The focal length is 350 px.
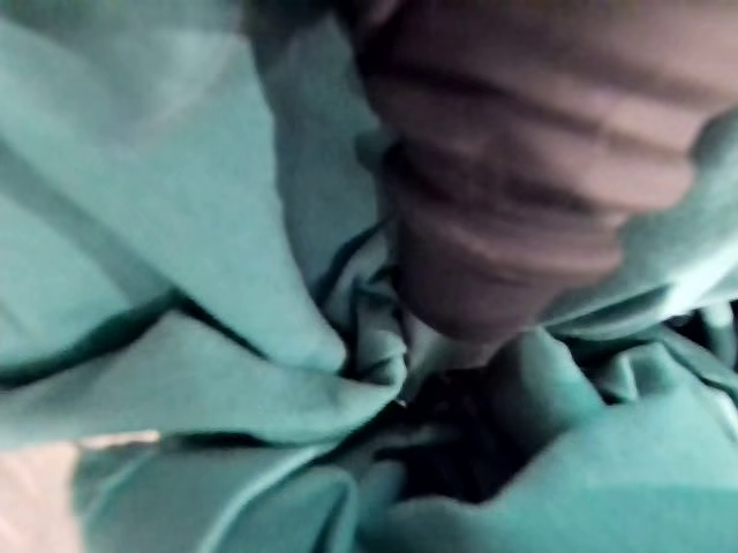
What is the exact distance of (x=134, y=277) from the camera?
65 mm

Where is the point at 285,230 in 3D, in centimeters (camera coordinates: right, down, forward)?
(-1.8, -1.1, 6.9)

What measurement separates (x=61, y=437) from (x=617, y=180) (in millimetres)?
98

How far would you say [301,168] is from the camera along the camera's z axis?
0.066m

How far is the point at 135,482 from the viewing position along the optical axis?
0.064 metres

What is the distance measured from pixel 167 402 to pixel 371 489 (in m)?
0.040

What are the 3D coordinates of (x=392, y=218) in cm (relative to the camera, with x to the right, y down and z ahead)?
(0.3, -1.5, 7.3)

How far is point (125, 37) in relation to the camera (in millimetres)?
51

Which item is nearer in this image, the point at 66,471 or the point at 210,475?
the point at 210,475

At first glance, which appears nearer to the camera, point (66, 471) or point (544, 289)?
point (544, 289)

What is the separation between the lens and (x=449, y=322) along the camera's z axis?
7.0 centimetres

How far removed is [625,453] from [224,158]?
3.52 inches

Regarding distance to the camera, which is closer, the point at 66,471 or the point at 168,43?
the point at 168,43

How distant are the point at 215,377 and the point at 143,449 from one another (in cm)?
2.1

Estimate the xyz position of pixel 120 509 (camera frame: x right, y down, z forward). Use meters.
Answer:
(-0.046, 0.039, 0.062)

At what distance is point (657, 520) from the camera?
0.191ft

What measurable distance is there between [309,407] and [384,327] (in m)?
0.022

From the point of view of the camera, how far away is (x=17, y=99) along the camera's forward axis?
0.166 feet

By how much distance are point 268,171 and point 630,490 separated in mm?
85

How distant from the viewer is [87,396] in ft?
0.201

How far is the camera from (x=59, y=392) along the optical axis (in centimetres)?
6.1
